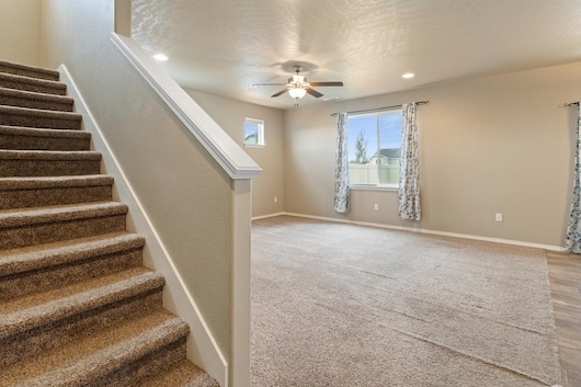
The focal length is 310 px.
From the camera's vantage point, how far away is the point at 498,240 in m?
4.82

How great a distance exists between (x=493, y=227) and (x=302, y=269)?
331cm

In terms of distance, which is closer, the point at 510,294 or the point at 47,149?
the point at 47,149

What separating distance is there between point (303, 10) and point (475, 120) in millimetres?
3587

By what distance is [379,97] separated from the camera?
5.84 meters

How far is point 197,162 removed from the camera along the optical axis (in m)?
1.42

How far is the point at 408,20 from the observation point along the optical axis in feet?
9.42

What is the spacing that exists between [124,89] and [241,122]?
14.4 feet

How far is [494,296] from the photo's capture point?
284 cm

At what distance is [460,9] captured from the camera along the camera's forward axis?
2.69 m

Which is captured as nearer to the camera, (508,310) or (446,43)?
(508,310)

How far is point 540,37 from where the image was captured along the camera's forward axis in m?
3.27

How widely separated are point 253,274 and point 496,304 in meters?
2.20

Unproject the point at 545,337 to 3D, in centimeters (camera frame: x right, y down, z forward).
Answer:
(172, 97, 219)

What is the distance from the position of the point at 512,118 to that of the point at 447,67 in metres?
1.28

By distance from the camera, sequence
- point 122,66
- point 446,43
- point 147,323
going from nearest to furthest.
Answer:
point 147,323
point 122,66
point 446,43

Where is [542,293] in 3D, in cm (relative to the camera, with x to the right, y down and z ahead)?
(228, 90, 292)

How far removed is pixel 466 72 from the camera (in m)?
4.54

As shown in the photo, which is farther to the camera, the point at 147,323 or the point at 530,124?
the point at 530,124

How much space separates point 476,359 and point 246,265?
159 centimetres

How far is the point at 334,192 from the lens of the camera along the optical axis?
21.2ft

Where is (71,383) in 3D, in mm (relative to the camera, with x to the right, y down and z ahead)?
(-764, 659, 1073)

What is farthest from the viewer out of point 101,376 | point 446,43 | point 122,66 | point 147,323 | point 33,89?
point 446,43
